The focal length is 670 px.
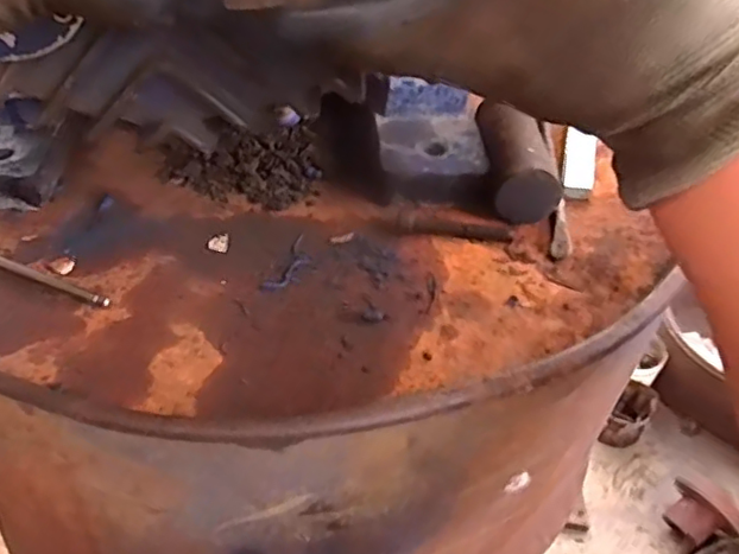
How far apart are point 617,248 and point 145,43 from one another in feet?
0.872

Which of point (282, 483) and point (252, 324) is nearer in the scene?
point (282, 483)

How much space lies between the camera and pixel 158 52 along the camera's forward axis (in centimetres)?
28.1

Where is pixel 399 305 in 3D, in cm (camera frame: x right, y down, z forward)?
(1.3, 1.5, 34.9)

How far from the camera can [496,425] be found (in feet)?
1.051

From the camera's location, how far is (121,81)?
28.8 cm

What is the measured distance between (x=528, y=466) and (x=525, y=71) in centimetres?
23.9

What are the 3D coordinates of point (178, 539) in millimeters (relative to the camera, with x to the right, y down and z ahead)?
(-101, 140, 337)

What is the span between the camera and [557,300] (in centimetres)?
35.9

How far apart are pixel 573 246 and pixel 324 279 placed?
0.135m

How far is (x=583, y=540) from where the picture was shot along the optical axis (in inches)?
49.81

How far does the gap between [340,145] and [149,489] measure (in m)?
0.253

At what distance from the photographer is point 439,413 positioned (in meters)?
0.281

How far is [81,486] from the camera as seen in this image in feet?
1.055

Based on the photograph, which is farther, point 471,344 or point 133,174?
point 133,174

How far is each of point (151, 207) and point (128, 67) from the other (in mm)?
136

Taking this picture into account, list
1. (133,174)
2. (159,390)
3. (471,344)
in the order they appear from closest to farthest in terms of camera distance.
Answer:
1. (159,390)
2. (471,344)
3. (133,174)

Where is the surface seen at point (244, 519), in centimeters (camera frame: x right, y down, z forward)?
(-6.3, 12.1, 32.1)

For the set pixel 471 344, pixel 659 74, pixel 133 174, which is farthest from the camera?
pixel 133 174

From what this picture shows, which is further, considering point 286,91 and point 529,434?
point 529,434

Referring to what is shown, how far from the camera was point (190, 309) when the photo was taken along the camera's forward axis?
338 millimetres

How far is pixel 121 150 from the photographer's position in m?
0.454

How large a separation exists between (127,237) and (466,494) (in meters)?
0.240
